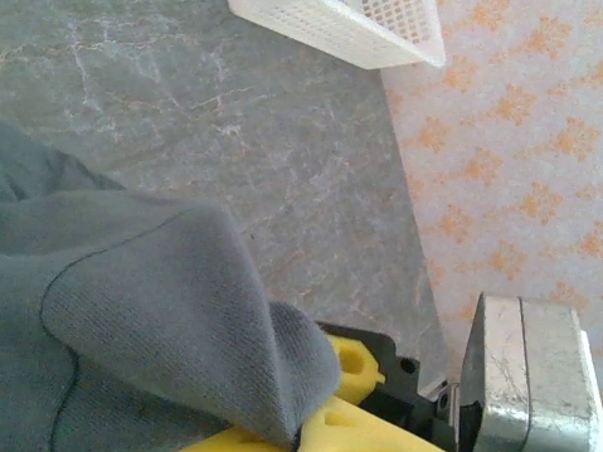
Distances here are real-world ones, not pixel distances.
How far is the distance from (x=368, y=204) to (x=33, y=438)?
0.565 m

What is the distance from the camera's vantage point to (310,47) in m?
0.612

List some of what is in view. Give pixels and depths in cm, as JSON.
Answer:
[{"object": "grey t-shirt", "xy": [81, 316], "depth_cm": 8.6}]

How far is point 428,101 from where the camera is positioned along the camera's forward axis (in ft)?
2.550

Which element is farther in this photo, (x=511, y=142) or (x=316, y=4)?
(x=511, y=142)

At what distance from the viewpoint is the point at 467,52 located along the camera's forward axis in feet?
2.418

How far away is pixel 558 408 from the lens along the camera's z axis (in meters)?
0.107

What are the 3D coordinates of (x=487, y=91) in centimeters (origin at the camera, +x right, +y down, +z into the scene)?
(26.8, -19.4, 72.3)

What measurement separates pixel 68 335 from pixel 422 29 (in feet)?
2.272

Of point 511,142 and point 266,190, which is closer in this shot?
point 266,190

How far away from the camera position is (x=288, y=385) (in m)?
0.080

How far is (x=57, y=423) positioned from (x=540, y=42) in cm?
74.8

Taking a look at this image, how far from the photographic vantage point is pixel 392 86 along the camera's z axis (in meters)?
0.813

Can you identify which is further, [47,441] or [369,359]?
[369,359]

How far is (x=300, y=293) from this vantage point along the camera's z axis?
0.492m

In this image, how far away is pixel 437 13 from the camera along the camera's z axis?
687 millimetres

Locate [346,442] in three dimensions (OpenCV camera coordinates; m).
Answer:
(0.007, 0.032, 0.073)

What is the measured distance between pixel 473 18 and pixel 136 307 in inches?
30.28
